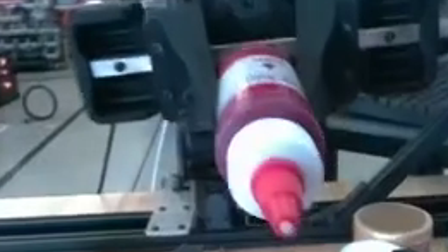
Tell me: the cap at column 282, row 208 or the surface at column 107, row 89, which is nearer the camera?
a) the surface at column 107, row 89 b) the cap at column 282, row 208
b)
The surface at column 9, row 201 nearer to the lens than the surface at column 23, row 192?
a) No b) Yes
b)
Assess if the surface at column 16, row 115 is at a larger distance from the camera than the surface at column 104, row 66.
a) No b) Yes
b)
